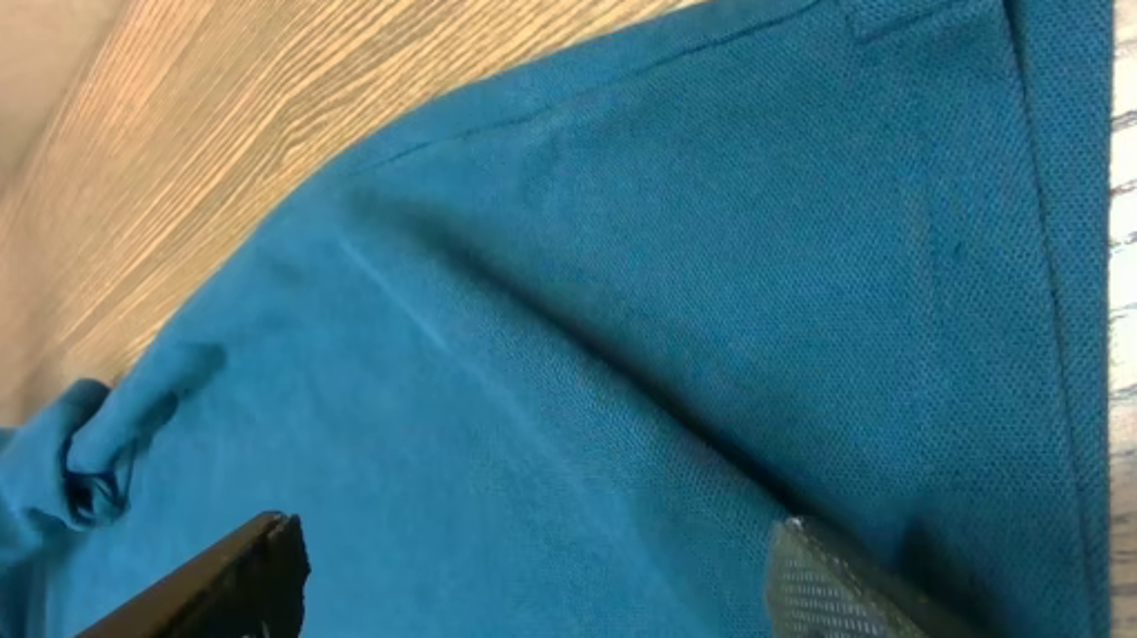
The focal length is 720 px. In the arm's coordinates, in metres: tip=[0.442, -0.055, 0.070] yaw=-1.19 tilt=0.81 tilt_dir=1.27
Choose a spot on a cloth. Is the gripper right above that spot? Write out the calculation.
Cloth: pixel (677, 298)
Where the gripper would land: (747, 471)
Offset right in the image ~ -0.021 m
Offset up in the image ~ 0.036 m
Image right, in the arm's axes = (cos(yaw), sin(yaw)) = (cos(-1.19), sin(-1.19)) = (0.372, -0.928)
Image up, in the arm's axes = (-sin(yaw), cos(yaw)) = (0.928, 0.372)
Move = offset right * image right + offset up * image up = -0.021 * (0.372, -0.928) + 0.036 * (0.928, 0.372) = (0.026, 0.033) m
New position = tip + move = (0.442, -0.055) + (0.026, 0.033) = (0.468, -0.022) m
Length of the move = sqrt(0.026**2 + 0.033**2) = 0.042 m
Lined up (within 0.02 m)? 0.042 >= 0.02, so no
